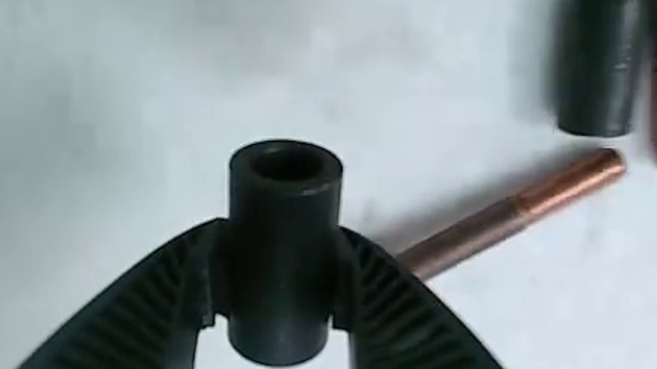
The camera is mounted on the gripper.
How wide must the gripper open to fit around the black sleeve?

2.3 cm

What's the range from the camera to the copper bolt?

17.0 cm

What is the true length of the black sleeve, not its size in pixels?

4.3 cm

